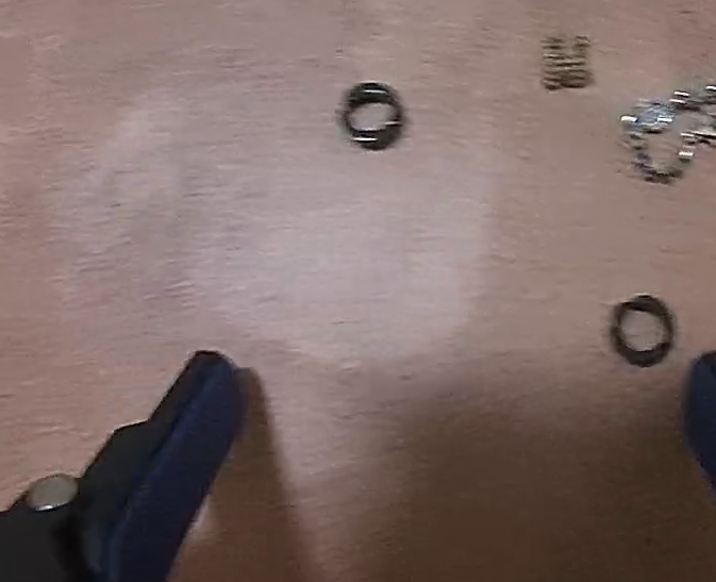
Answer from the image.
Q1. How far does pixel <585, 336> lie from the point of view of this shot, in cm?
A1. Pixel <585, 336> sits about 12.0 cm away.

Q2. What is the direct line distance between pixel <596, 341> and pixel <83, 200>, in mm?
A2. Roughly 116 mm.

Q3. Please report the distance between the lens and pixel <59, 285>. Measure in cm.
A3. It's roughly 14.0 cm from the lens.

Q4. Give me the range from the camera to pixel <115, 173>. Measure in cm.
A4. The depth is 14.2 cm.

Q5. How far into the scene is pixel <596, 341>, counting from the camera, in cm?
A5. Somewhere near 12.0 cm.

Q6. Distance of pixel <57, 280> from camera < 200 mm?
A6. yes

